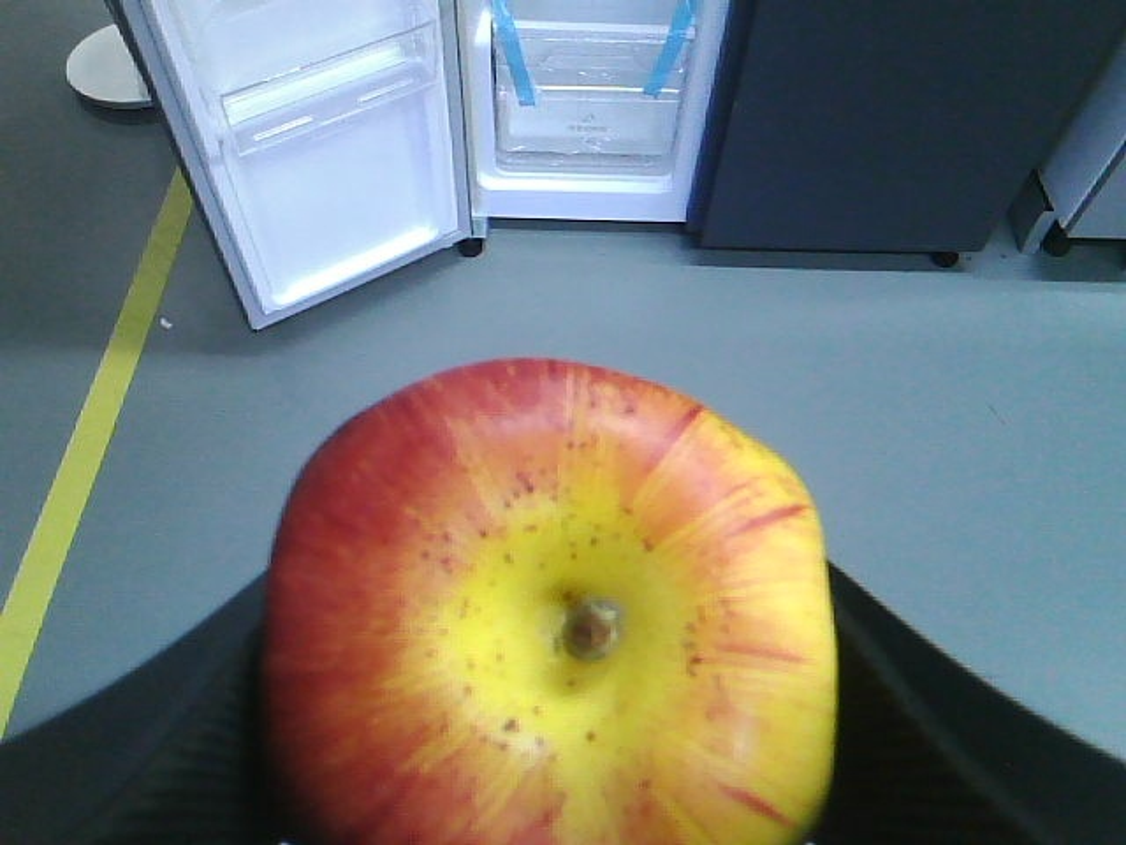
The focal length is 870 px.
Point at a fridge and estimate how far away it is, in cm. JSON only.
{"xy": [354, 136], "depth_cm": 115.7}
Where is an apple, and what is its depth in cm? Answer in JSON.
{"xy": [549, 611], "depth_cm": 9.5}
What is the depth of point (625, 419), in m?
0.101
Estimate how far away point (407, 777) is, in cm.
8.4
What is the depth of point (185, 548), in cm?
115.6
